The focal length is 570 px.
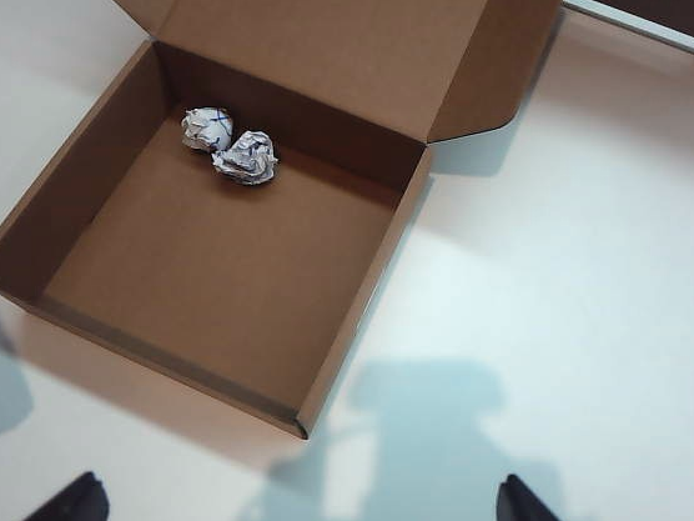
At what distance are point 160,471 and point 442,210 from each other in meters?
0.248

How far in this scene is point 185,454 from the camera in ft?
1.104

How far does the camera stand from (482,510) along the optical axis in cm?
32.6

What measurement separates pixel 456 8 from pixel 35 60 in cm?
32.1

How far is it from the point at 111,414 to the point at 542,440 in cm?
26.1

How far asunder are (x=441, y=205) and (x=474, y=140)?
0.062 metres

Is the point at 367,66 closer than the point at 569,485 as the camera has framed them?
No

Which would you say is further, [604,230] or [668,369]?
[604,230]

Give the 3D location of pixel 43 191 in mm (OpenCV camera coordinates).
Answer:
(-181, -41, 346)

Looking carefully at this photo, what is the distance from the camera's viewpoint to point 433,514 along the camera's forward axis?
325 millimetres

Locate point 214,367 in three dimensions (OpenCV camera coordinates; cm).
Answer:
(-8.3, 6.7, 35.6)

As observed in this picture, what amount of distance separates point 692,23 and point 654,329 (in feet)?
0.783

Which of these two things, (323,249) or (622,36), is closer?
(323,249)

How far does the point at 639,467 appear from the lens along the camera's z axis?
1.101 feet

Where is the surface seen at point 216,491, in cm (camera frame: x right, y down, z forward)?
(-7.5, 13.4, 32.8)

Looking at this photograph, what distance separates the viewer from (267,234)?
0.392 metres

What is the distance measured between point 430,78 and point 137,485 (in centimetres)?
30.7

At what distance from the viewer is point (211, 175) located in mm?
411

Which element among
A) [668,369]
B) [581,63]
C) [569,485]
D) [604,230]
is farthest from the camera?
[581,63]

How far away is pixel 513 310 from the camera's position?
1.229ft

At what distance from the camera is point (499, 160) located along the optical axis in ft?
1.380

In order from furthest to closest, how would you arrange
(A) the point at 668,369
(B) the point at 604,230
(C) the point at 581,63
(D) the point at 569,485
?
1. (C) the point at 581,63
2. (B) the point at 604,230
3. (A) the point at 668,369
4. (D) the point at 569,485

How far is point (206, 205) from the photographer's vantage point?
0.401 meters
